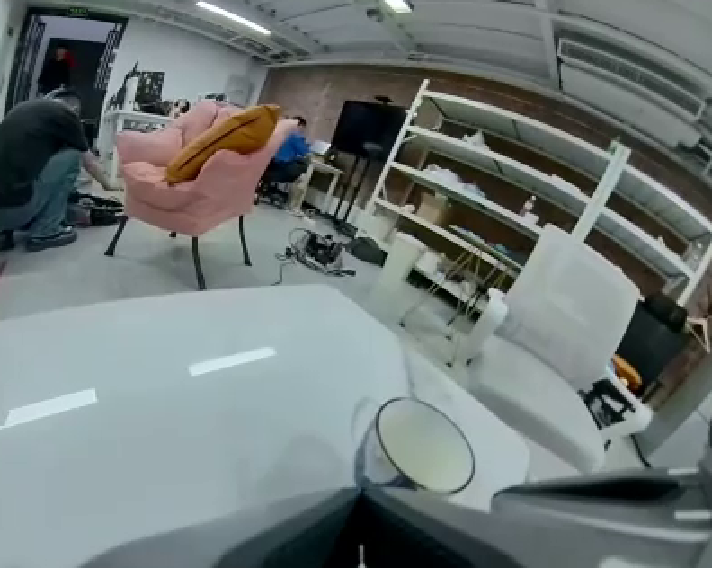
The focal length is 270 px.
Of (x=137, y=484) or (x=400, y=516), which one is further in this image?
(x=137, y=484)

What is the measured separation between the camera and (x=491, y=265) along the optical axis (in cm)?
239.6

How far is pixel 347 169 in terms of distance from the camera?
3876 millimetres

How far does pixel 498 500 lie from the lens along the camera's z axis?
0.315 feet

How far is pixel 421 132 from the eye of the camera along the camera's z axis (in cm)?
267.3

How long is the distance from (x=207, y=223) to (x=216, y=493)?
118.9 centimetres

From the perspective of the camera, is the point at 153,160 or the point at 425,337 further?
the point at 425,337

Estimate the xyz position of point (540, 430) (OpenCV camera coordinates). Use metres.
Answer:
(0.453, 0.330, 0.516)

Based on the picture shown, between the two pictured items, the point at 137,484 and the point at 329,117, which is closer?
the point at 137,484

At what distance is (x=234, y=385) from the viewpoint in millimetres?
247

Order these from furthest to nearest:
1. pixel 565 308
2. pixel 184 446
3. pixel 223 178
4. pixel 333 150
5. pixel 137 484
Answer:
pixel 333 150
pixel 223 178
pixel 565 308
pixel 184 446
pixel 137 484

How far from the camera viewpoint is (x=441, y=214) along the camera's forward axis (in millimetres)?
2643

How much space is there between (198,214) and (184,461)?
111.9cm

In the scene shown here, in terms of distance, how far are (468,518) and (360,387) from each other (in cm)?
26.9

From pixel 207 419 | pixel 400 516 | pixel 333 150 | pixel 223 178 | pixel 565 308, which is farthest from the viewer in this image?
pixel 333 150

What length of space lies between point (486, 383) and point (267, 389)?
1.749 ft

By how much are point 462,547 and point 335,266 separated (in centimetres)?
198.5

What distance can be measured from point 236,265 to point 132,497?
1542 mm

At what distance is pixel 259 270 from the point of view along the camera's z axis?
1593mm

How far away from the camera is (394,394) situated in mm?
333

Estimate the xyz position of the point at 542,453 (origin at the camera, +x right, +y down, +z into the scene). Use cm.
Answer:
(45.6, 38.2, 48.9)

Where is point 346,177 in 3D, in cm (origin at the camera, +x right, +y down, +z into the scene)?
(-13.7, -152.2, 389.2)

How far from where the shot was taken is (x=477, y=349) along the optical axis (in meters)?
0.706
